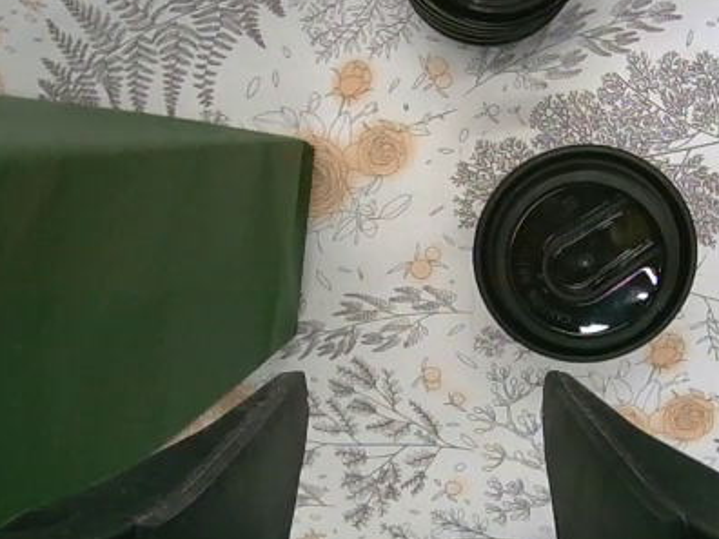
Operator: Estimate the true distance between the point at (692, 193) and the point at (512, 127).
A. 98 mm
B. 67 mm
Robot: A
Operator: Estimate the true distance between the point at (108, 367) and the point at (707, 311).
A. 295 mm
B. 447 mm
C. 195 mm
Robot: A
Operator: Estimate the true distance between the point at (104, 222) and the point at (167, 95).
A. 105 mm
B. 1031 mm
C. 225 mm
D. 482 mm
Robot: C
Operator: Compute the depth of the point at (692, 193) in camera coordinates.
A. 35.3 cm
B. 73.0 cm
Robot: A
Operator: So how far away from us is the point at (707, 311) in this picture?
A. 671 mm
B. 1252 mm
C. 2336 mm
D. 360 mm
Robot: D
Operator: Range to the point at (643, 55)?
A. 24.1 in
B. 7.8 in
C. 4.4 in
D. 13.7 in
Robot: D
